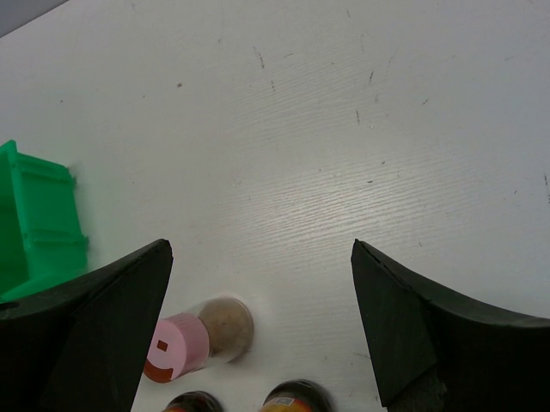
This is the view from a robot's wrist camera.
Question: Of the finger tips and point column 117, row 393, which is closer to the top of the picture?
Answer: the finger tips

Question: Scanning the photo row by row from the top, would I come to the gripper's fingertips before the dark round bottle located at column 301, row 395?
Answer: yes

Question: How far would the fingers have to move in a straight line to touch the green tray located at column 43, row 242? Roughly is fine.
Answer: approximately 0.34 m

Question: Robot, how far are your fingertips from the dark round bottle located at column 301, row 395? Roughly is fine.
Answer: approximately 0.20 m

